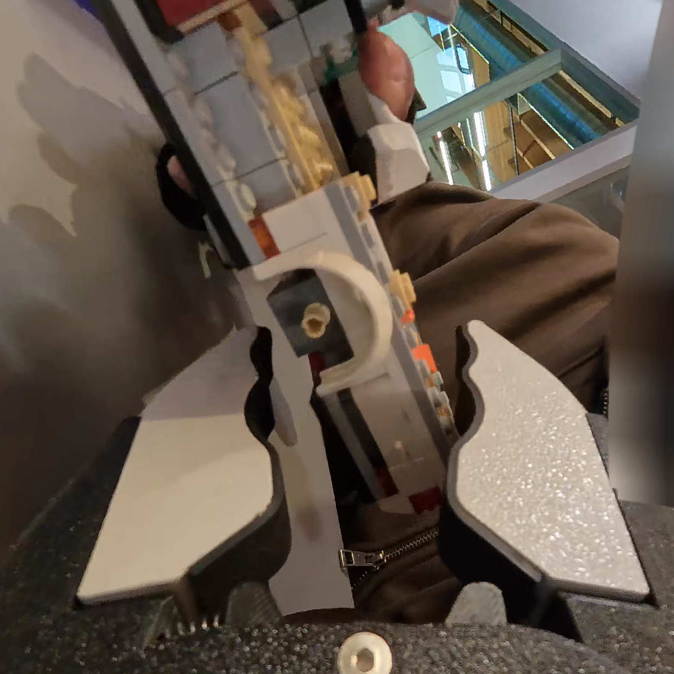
How far is the brick-built model seen at (325, 243) away from the white wheel arch seen at (354, 317)? Give it in millimeters. Just the number.
17
How far is the brown jacket seen at (497, 277) away from the surface at (602, 169)? Give it in millimeters. Just the number.
2356
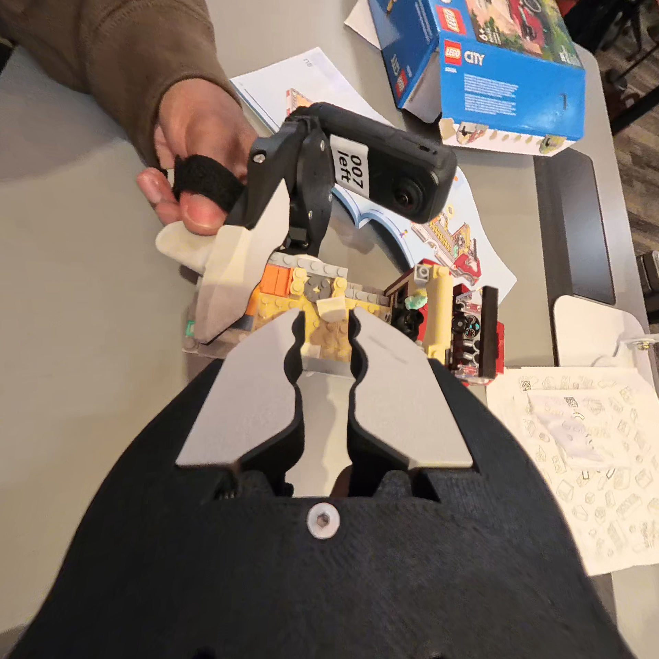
How far is the grey table seen at (71, 322) away from the brick model seen at (322, 322)? Give it in millimeters. Just the number.
180
How far is the blue toy box seen at (499, 78) away from the open instruction booklet seen at (444, 229)? Give it in millimeters. Just the number.
175
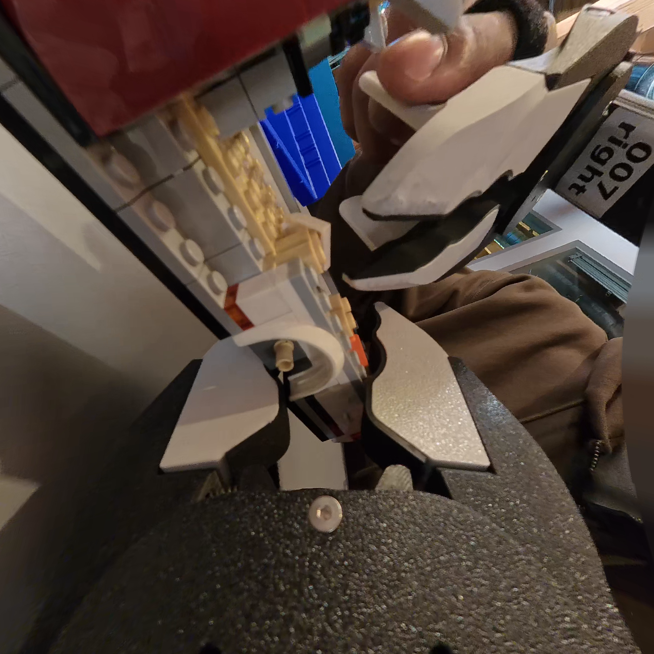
How far is the surface at (290, 52) away from the brick model seen at (219, 219)? Give it in millimeters. Just the number.
31
How far is the white arch seen at (321, 348) away from the surface at (75, 455)? Give it in millimeters. Just the number.
81
